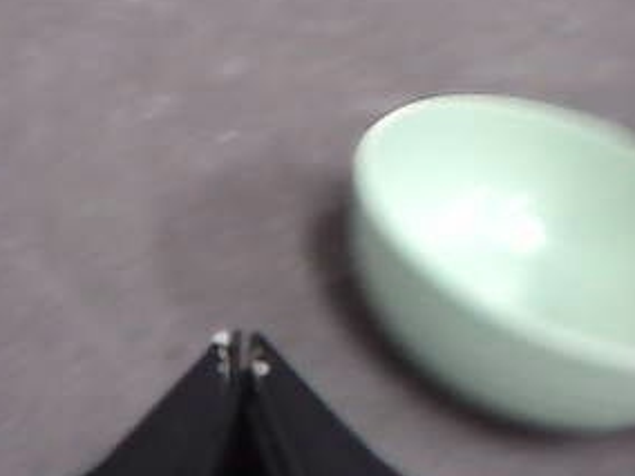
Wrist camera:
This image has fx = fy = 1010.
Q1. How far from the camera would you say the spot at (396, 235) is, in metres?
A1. 0.303 metres

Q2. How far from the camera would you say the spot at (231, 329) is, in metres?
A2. 0.328 metres

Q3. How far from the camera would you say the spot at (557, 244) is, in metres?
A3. 0.393 metres

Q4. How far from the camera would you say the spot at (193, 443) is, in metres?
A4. 0.101 metres

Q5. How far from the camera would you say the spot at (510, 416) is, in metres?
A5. 0.321 metres

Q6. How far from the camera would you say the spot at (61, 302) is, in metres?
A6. 0.318 metres

